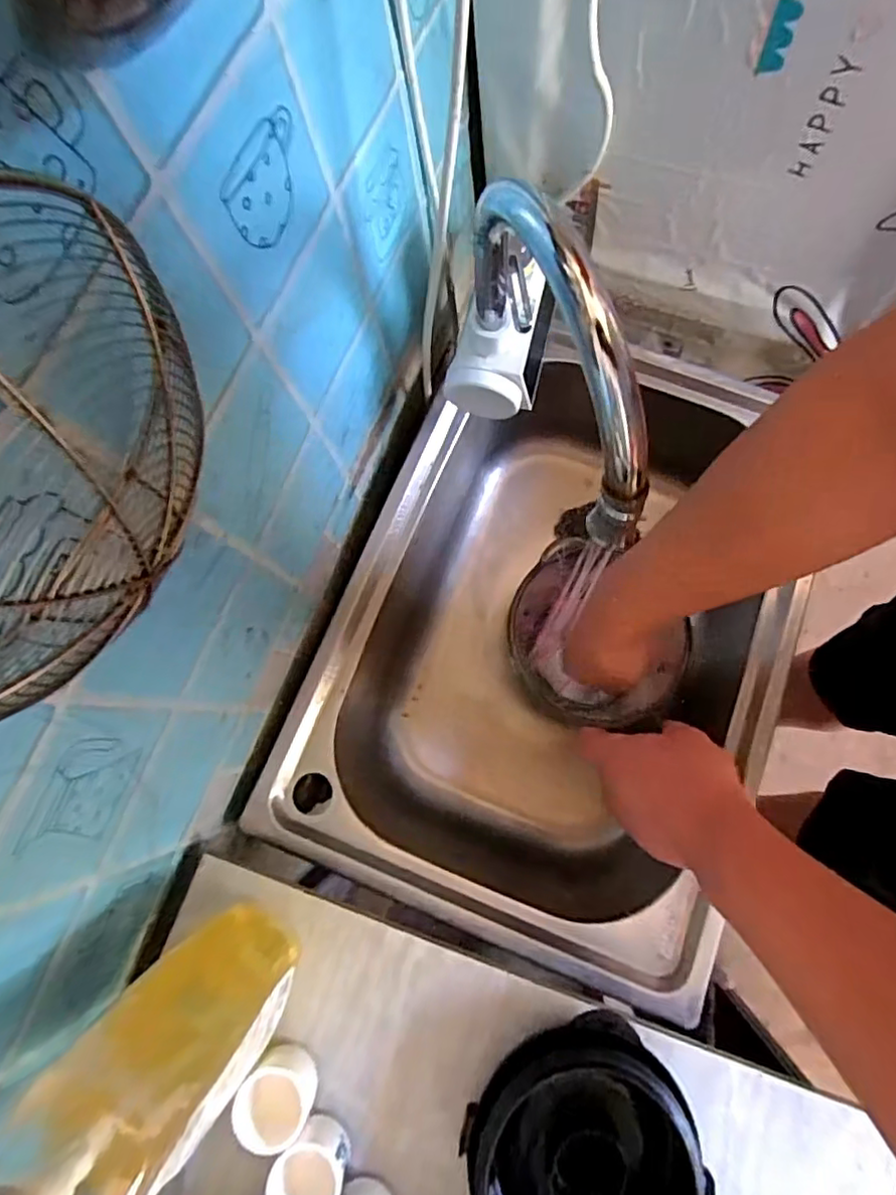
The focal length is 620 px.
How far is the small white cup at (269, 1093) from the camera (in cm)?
38.9
